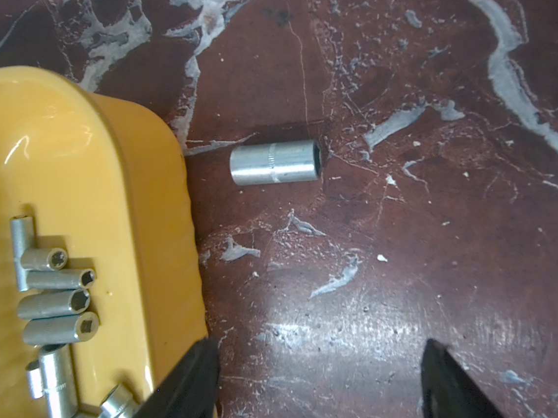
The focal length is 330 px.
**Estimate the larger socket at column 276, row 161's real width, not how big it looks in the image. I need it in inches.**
0.8 in, roughly.

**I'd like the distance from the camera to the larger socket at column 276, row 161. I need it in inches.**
About 6.7 in.

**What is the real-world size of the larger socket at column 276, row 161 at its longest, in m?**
It comes to about 0.048 m.

